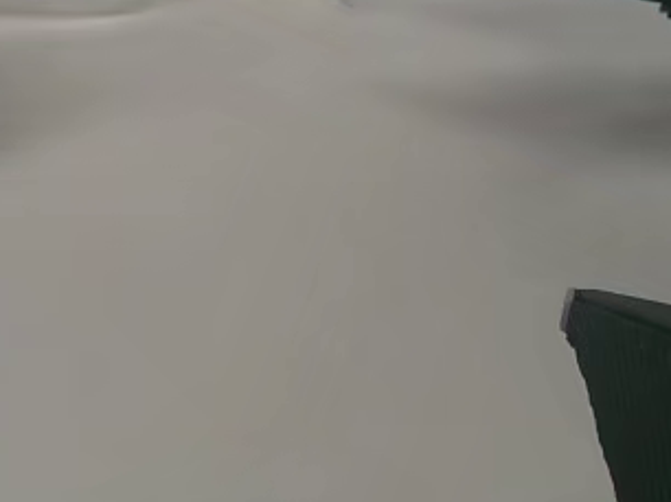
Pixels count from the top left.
The spot at pixel (x=569, y=163) is farther from the camera than the spot at pixel (x=643, y=404) by twenty-two centimetres.
Between the spot at pixel (x=608, y=334) and the spot at pixel (x=334, y=106), the greater distance from the camera belongs to the spot at pixel (x=334, y=106).
The real-world distance between the spot at pixel (x=643, y=404) and the spot at pixel (x=130, y=5) is approximately thirty centimetres.
Seen from the camera, the spot at pixel (x=130, y=5) lies at a depth of thirty-five centimetres.
